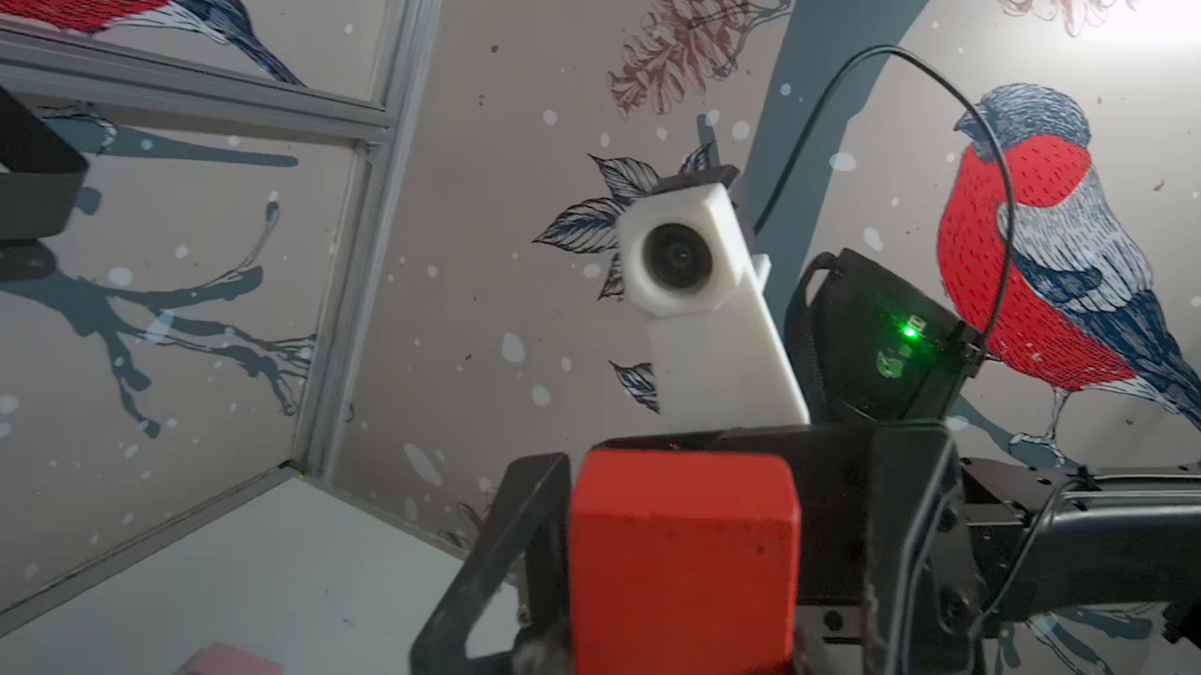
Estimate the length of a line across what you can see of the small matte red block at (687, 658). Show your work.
Physical size ~ 2.7 cm
Opposite edges: (576, 658), (790, 658)
Size in pixels = 790 - 576 = 214 px
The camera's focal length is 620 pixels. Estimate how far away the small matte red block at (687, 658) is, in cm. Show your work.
Distance from the camera = focal length * physical size / size in pixels = 620 * 2.7 / 214 = 7.8 cm
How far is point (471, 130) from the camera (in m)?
0.710
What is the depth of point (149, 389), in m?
0.581
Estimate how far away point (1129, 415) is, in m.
0.616
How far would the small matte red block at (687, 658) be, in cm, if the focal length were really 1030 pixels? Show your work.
Distance from the camera = focal length * physical size / size in pixels = 1030 * 2.7 / 214 = 13.0 cm
